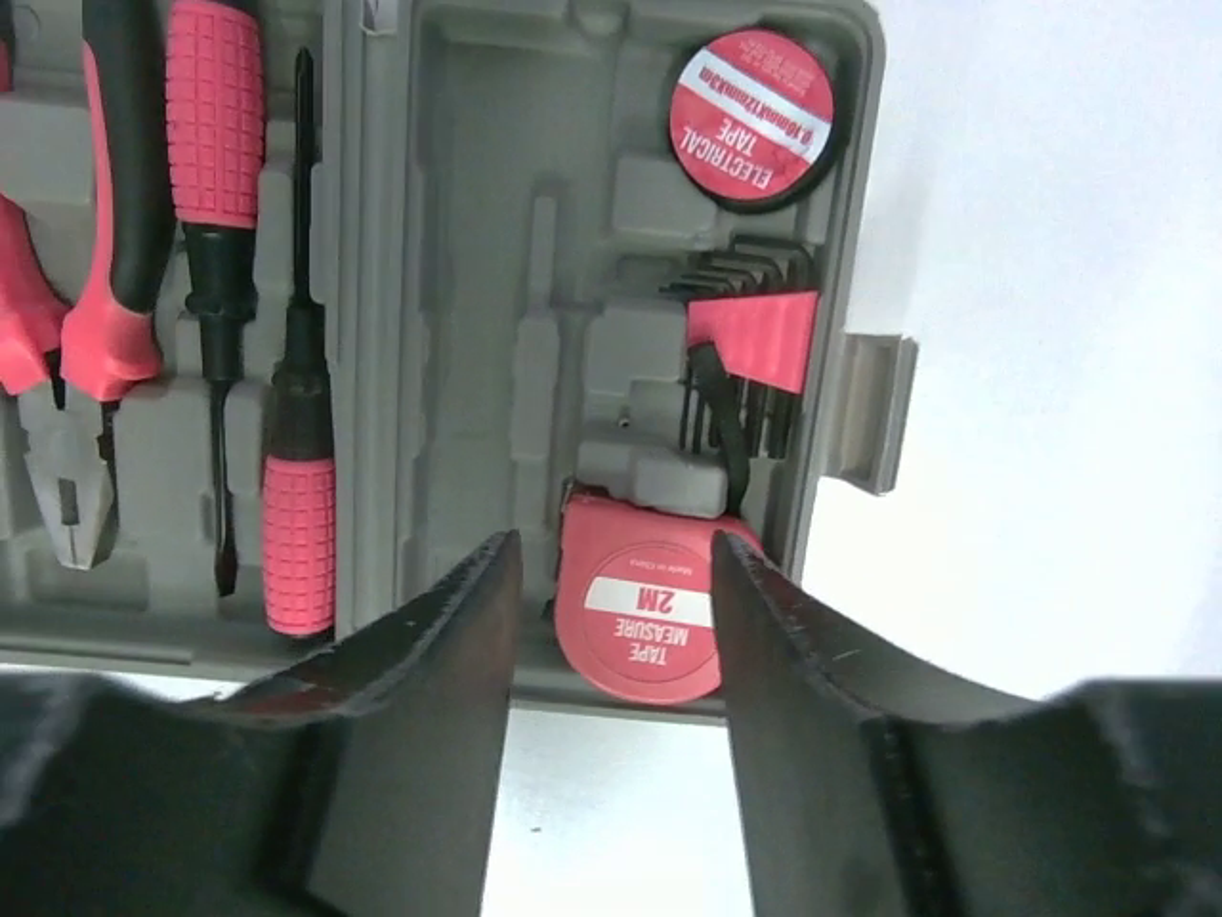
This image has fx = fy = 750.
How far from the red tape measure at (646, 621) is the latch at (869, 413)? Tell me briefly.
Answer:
That's roughly 8.6 cm.
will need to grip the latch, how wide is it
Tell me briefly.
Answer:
1.9 cm, roughly.
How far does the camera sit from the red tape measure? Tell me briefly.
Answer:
Looks like 21.8 cm.
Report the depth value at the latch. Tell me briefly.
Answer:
Around 19.7 cm.
